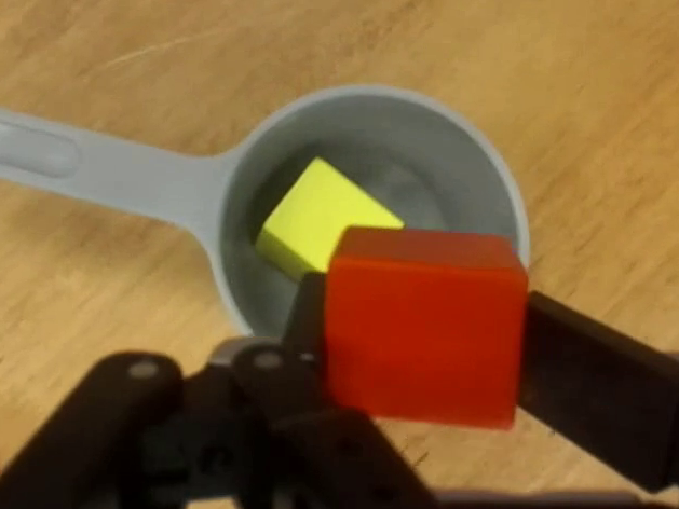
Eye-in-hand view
Find the depth of the red-orange block at [424, 343].
Answer: Approximately 0.138 m.
Less than 0.4 m from the camera: is that where the point at [245, 95] is? (yes/no)
Answer: Yes.
I wonder if the yellow block at [324, 215] is further away from the camera than the point at [352, 292]. (yes/no)
Answer: Yes.
what depth is the point at [98, 84] at
Answer: Approximately 0.272 m.
Find the depth of the point at [307, 181].
Answer: Approximately 0.238 m.
Estimate how far the point at [352, 292] lies from the red-orange block at [424, 343] in the physical scene.
Answer: Approximately 0.015 m.
Is the point at [30, 111] more distant from the camera than 0.5 m? (yes/no)
Answer: No.
